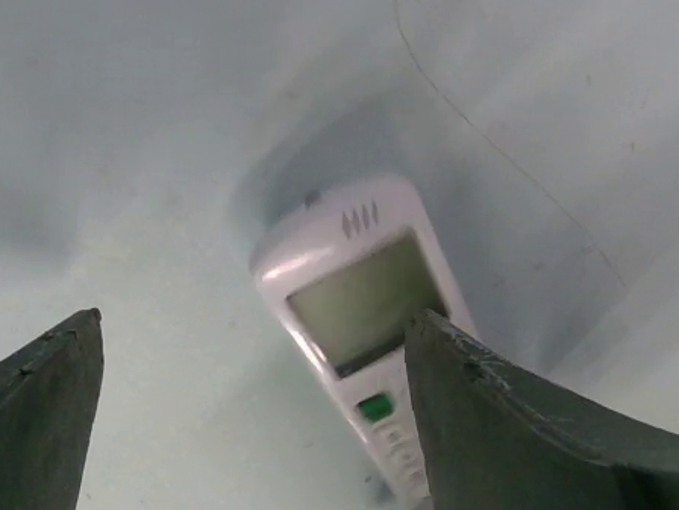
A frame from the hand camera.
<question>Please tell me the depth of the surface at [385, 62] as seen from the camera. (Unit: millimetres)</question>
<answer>Roughly 166 millimetres from the viewpoint.</answer>
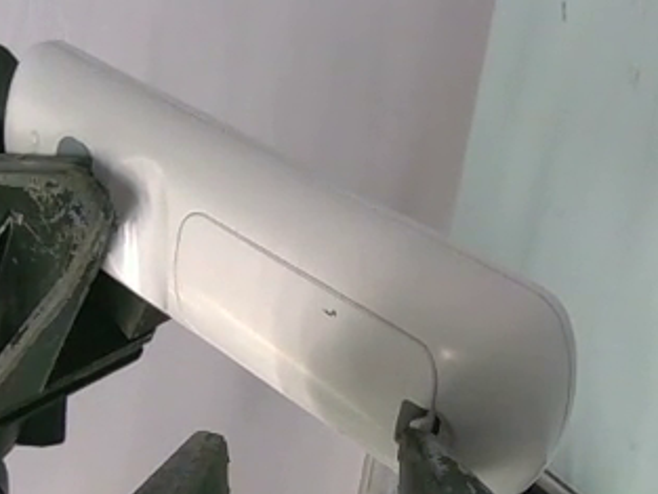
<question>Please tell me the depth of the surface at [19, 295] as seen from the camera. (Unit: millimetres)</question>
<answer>Roughly 209 millimetres from the viewpoint.</answer>
